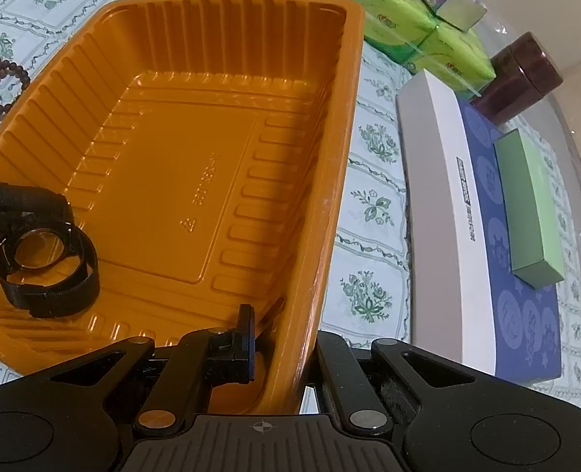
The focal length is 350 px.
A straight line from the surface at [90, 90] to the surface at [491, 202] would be 40.2 cm long.
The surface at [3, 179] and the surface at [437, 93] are 42.9 cm apart.
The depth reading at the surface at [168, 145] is 22.4 cm.
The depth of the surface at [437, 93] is 37.8 cm.
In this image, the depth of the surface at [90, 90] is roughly 21.6 cm.
